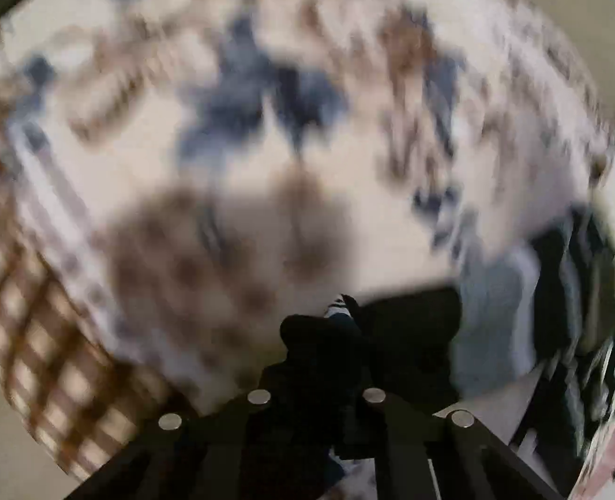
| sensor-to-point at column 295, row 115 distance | 125 mm |
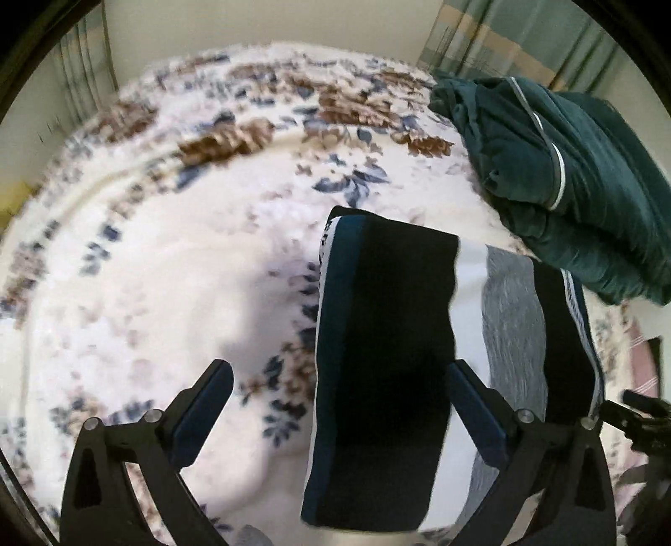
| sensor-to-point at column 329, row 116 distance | 351 mm |
